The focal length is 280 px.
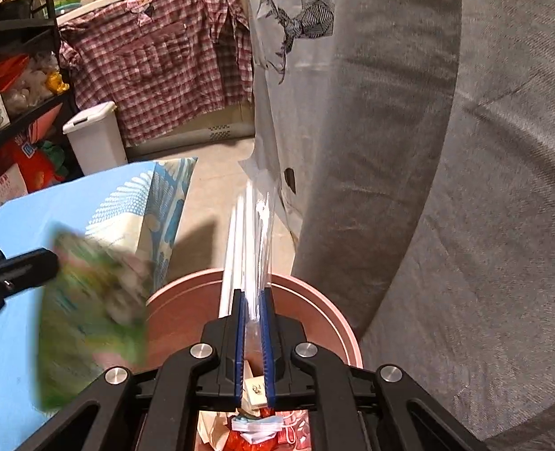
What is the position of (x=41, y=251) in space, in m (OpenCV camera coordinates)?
(-0.136, 0.015, 0.115)

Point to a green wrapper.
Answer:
(93,318)

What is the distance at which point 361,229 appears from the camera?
271 millimetres

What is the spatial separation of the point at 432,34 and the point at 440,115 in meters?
0.063

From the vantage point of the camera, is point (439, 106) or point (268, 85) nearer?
point (439, 106)

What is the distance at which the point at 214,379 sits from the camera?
2.66 inches

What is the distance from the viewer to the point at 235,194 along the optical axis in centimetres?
93.9

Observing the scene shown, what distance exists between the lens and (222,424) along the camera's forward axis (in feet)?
1.052

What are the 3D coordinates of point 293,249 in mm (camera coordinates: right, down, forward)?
(43, 64, 728)

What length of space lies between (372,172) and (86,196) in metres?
0.450

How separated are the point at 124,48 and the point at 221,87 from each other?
46.0 cm

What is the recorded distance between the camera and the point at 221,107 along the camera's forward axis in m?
1.073

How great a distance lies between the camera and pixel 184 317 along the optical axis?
31.5 cm

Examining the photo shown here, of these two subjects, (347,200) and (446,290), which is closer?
(446,290)

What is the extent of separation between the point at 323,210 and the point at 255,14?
1.325ft

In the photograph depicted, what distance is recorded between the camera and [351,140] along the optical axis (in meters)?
0.233

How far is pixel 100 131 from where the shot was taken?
84.7 centimetres

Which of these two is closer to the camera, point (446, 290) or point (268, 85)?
point (446, 290)
